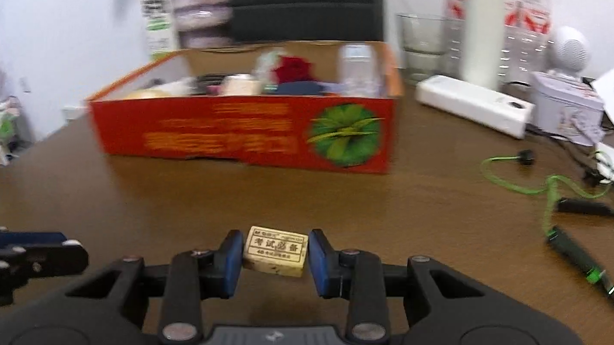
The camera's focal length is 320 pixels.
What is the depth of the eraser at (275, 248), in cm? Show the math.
Actual span ≈ 1.8 cm
Edge pixels: (271, 274), (279, 230)
Apparent span = √((279 - 271)² + (274 - 230)²) = 45 px
Depth = focal length × actual span / apparent span = 320 × 1.8 / 45 = 12.8 cm
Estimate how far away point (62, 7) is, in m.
0.835
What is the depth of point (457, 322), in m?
0.054
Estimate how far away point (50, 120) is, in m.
1.239
